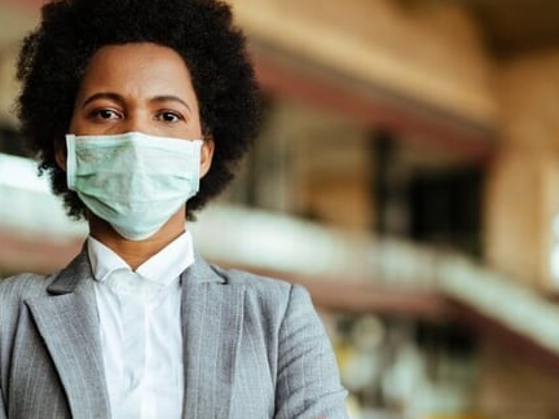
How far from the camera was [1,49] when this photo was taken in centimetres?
2111

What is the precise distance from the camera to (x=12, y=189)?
1707cm

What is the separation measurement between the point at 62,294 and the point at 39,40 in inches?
22.8

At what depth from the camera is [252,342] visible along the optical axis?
2.22 metres

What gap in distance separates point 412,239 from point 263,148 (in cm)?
725

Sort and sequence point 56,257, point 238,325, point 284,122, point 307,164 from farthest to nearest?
point 307,164, point 284,122, point 56,257, point 238,325

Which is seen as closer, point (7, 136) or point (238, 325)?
point (238, 325)

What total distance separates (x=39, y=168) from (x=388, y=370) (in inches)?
977

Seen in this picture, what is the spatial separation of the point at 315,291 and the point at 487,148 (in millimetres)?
7977

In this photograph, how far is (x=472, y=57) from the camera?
27.7 meters

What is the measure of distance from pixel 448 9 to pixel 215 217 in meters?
9.20

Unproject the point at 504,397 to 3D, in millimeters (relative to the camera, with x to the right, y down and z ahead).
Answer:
(5093, 4271, 27834)

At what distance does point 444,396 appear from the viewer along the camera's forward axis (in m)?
28.4

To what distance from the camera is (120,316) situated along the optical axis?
7.26 ft

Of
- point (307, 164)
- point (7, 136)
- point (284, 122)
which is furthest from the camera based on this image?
point (307, 164)

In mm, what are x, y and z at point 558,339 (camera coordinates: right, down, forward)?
(5640, 2630, 24813)

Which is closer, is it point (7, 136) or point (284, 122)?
point (7, 136)

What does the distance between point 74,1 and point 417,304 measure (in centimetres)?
2357

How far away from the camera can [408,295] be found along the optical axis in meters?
25.5

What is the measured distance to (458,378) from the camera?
28660 mm

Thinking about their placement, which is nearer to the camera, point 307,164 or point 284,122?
point 284,122

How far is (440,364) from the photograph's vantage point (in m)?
28.7

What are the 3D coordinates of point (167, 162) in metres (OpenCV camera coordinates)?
(-0.20, -0.09, 2.22)
